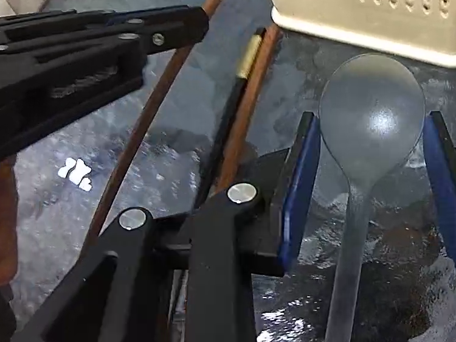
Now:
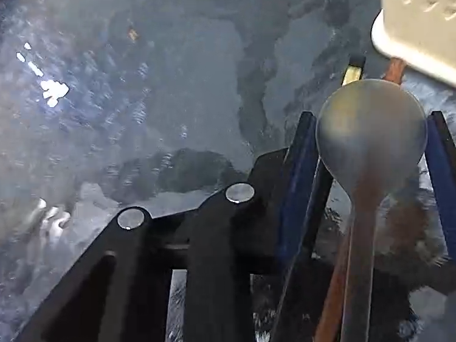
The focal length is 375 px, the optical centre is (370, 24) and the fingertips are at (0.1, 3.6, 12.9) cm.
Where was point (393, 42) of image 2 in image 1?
[285, 18]
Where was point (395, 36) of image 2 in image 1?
[284, 12]
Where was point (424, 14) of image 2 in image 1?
out of view
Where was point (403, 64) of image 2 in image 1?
[300, 33]
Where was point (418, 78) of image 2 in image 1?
[315, 42]
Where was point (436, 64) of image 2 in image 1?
[315, 25]
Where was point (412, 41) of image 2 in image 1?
[294, 12]
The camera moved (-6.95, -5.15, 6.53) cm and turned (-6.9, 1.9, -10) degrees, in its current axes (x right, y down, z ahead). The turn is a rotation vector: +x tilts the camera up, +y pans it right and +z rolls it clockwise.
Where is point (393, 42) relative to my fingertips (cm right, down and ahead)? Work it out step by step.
Same point in image 1: (285, 18)
Lens distortion: small
With the camera's turn undone = (285, 18) rotated by (6.9, -1.9, 10) degrees = (277, -44)
Shift in x = 277 - 393 = -116 px
Pixels from centre = 277 - 370 = -93 px
Depth = (focal length * move right - pixels from centre * move ahead) / shift = (375 * (-6.95) - (-93) * 6.53) / (-116) = (-2606.25 - (-607.29)) / (-116) = -1998.96 / (-116) = 17.2 cm
Right of the camera = (x - centre x) * depth / focal length = (393 - 370) * 17.2 / 375 = 1.1 cm
Down from the camera = (y - centre y) * depth / focal length = (42 - 24) * 17.2 / 375 = 0.8 cm
From the fingertips = (right, down, depth) - fingertips = (1.1, 0.8, 17.2) - (0.1, 3.6, 12.9) = (1.0, -2.8, 4.3) cm
If I closed now, would that point be between the fingertips? no
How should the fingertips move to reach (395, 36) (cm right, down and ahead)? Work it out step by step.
Same point in image 1: (284, 12)
Lens distortion: small
With the camera's turn undone = (284, 12) rotated by (6.9, -1.9, 10) degrees = (277, -50)
Shift in x = 277 - 395 = -118 px
Pixels from centre = 277 - 370 = -93 px
Depth = (focal length * move right - pixels from centre * move ahead) / shift = (375 * (-6.95) - (-93) * 6.53) / (-118) = (-2606.25 - (-607.29)) / (-118) = -1998.96 / (-118) = 16.9 cm
Right of the camera = (x - centre x) * depth / focal length = (395 - 370) * 16.9 / 375 = 1.1 cm
Down from the camera = (y - centre y) * depth / focal length = (36 - 24) * 16.9 / 375 = 0.5 cm
From the fingertips = (right, down, depth) - fingertips = (1.1, 0.5, 16.9) - (0.1, 3.6, 12.9) = (1.0, -3.1, 4.0) cm
If I closed now, would that point be between the fingertips? no
